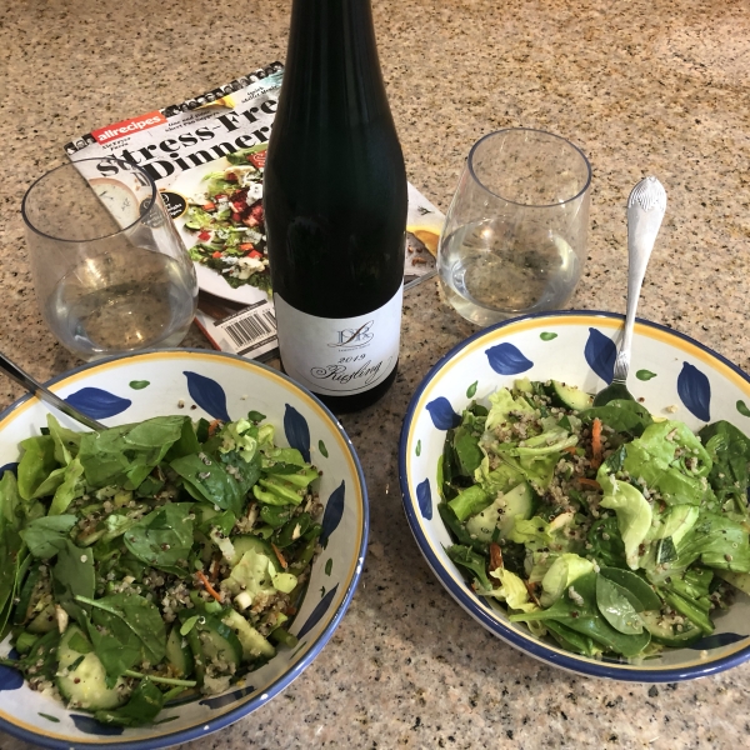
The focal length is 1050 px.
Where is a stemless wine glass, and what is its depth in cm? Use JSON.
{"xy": [106, 260], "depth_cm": 58.2}
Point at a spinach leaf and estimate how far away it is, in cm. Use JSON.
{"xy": [588, 619], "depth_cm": 48.9}
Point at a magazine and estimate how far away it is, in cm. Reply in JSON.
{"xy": [230, 201], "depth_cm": 69.5}
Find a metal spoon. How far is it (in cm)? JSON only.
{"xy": [636, 269], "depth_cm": 59.7}
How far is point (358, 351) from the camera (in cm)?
54.1
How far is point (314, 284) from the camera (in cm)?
55.5
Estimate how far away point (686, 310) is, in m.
0.66
